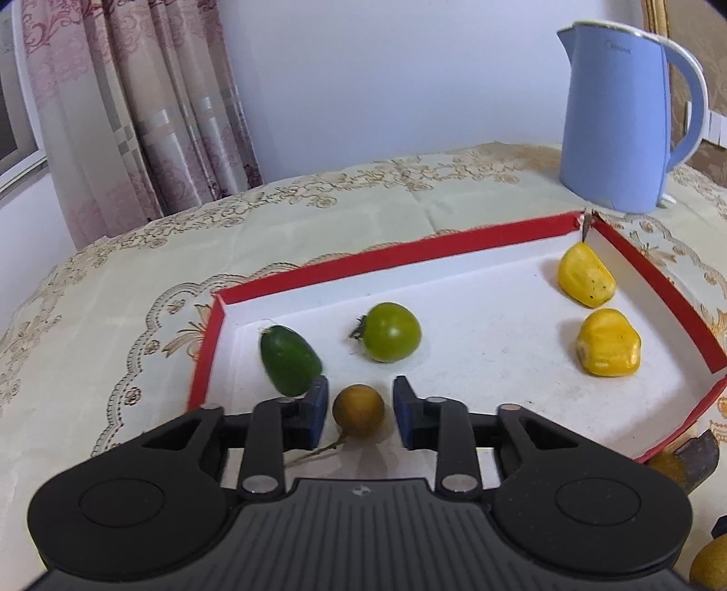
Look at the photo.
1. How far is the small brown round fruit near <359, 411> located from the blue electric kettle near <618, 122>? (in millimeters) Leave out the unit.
399
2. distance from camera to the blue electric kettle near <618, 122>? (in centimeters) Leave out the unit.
26.0
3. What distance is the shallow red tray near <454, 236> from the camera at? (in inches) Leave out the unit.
9.7
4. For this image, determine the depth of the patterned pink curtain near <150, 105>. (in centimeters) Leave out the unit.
59.2
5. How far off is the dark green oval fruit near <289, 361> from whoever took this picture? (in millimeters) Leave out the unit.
185
